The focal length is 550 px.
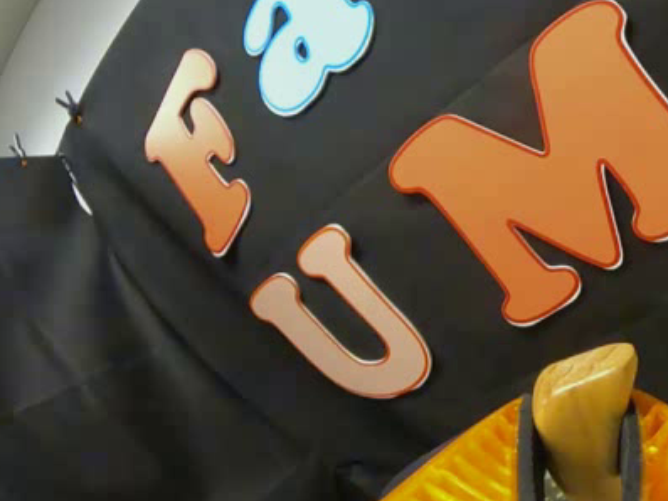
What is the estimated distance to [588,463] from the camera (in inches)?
4.41

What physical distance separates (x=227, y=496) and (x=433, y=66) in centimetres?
89.9

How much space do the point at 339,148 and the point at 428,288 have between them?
0.811 ft

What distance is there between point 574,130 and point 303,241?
17.61 inches

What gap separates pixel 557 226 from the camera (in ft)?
1.925

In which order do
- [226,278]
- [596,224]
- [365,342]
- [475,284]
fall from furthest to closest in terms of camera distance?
[226,278] > [365,342] > [475,284] > [596,224]

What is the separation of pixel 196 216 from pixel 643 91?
77.7cm

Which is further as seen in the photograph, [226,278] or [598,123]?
[226,278]

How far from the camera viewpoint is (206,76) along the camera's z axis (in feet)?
2.874

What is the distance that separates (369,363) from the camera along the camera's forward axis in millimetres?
862

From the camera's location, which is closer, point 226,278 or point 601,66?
point 601,66

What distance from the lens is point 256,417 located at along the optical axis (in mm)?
1074

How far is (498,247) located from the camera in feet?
2.097

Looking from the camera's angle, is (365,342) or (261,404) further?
(261,404)

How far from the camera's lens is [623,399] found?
0.110 meters

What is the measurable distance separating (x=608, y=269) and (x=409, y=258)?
265 mm

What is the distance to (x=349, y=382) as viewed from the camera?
91.4cm

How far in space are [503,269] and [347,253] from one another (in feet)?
0.771

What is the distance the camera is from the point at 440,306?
0.728 m

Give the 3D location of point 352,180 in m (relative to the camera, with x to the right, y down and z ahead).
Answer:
(0.025, -0.107, 0.740)

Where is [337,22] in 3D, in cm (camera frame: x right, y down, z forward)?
(-1.5, -35.1, 69.6)

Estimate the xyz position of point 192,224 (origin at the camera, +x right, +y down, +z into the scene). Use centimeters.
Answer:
(-26.8, -4.2, 98.5)

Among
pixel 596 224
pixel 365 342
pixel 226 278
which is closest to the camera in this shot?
pixel 596 224
